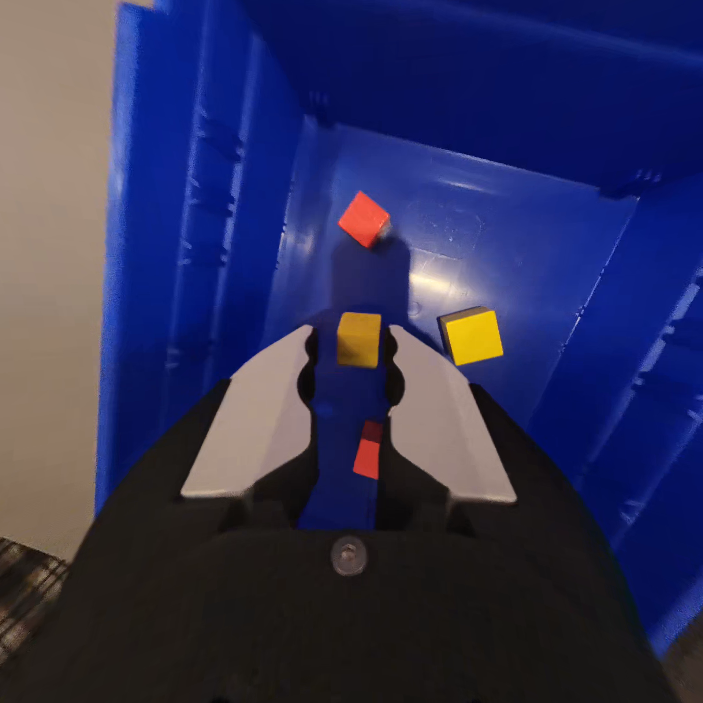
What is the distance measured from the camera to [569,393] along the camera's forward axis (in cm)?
16.1

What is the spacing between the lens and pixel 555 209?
158 mm

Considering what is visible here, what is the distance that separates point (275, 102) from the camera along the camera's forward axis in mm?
139

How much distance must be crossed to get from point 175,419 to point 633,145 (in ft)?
0.77

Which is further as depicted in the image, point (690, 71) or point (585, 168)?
point (585, 168)

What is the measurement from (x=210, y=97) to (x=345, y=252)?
0.305 feet

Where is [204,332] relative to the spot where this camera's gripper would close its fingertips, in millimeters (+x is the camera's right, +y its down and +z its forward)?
(-72, 0, 2)

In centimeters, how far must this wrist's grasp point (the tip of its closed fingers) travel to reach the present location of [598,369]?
12.5

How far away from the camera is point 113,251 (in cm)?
9.6

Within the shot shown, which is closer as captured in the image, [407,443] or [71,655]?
[71,655]

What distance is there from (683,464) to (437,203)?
0.15 metres

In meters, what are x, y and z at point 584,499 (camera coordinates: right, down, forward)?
(0.108, 0.068, 0.136)

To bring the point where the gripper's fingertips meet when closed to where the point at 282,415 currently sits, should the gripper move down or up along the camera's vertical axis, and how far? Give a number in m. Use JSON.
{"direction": "down", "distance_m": 0.027}

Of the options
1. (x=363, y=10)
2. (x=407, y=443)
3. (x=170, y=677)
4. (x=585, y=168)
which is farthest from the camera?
(x=585, y=168)

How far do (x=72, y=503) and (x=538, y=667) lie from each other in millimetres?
385

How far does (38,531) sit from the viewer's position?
11.55 inches

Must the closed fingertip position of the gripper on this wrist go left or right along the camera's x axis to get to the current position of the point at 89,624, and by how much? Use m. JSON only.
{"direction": "left", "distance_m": 0.039}

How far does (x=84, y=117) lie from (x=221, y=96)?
0.15 meters

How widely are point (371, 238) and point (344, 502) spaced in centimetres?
19.0

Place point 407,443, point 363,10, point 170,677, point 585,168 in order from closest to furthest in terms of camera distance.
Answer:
point 170,677
point 407,443
point 363,10
point 585,168

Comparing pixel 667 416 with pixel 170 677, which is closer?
pixel 170 677

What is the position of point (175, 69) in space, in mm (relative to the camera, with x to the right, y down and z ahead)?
(-56, -89, 93)

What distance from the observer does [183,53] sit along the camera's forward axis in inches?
3.68

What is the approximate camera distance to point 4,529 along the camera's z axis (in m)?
0.30

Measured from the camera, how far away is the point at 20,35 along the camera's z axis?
0.18m

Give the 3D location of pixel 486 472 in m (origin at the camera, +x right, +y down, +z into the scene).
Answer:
(0.031, 0.028, 0.067)

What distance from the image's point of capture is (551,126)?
0.12 m
